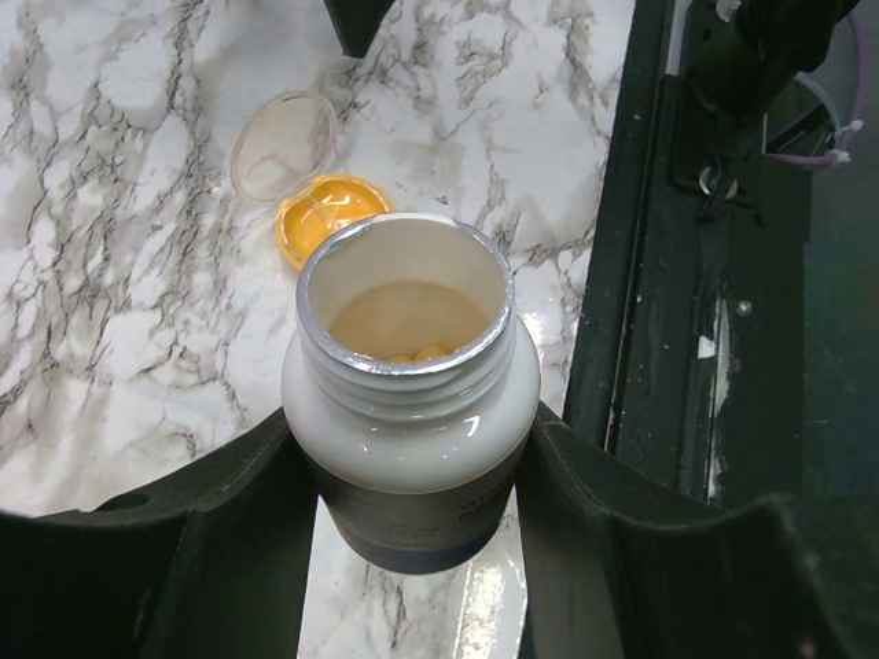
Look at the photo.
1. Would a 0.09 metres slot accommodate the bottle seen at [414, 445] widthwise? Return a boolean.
True
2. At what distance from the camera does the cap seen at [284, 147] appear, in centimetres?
Depth: 36 centimetres.
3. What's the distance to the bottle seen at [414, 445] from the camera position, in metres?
It's 0.09 metres away.
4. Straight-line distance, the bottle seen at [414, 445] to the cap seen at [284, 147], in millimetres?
~327 millimetres
